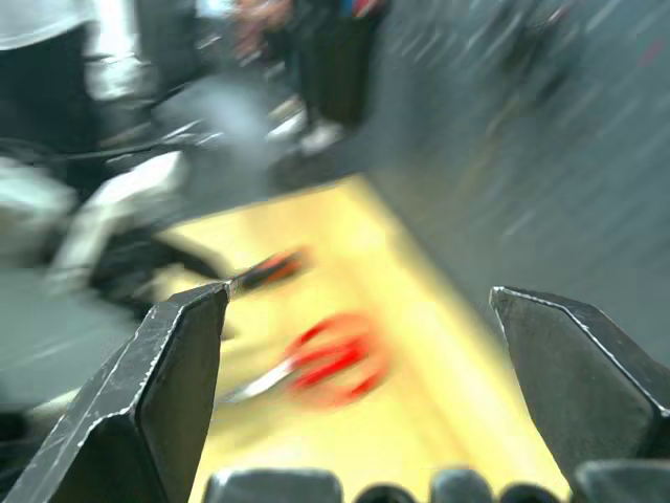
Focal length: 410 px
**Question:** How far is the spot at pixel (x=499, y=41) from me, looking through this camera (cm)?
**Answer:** 28.1 centimetres

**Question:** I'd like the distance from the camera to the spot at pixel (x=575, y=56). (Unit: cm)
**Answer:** 22.7 centimetres

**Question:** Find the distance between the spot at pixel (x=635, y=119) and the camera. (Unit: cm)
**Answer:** 20.8 centimetres

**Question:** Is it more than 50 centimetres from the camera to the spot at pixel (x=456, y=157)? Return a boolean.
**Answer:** False

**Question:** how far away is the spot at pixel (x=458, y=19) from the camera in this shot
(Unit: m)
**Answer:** 0.318 metres

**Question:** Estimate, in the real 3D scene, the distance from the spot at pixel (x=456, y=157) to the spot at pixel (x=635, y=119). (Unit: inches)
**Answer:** 6.6 inches

